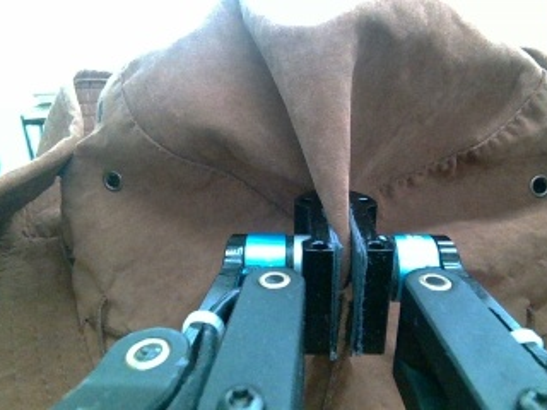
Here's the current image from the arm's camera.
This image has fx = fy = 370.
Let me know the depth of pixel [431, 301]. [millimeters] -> 66 mm
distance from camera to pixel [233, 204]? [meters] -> 0.150 m
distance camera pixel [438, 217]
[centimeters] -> 15.0 cm
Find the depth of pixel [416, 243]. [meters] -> 0.083 m
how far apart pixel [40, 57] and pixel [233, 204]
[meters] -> 3.232 m
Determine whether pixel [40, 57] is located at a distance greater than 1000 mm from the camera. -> yes
